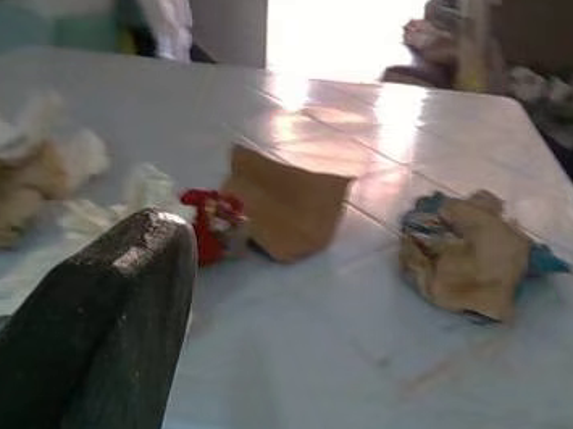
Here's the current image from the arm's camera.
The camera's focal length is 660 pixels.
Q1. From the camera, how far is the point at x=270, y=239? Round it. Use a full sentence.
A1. The picture puts the point at x=270, y=239 at a depth of 17 inches.

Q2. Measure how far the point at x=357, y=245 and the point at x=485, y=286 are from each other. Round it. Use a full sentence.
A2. The segment joining the point at x=357, y=245 and the point at x=485, y=286 has a length of 4 inches.

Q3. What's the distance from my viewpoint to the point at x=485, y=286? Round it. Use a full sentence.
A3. The z-distance from the camera to the point at x=485, y=286 is 14 inches.

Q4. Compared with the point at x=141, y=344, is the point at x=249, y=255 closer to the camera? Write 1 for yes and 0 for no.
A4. 0

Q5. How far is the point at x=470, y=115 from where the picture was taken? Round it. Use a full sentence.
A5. In camera coordinates, the point at x=470, y=115 has a depth of 33 inches.

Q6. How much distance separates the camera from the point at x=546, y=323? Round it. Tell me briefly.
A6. The depth of the point at x=546, y=323 is 14 inches.

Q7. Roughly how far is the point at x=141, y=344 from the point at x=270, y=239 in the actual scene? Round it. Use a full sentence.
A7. The real-world distance between the point at x=141, y=344 and the point at x=270, y=239 is approximately 14 inches.

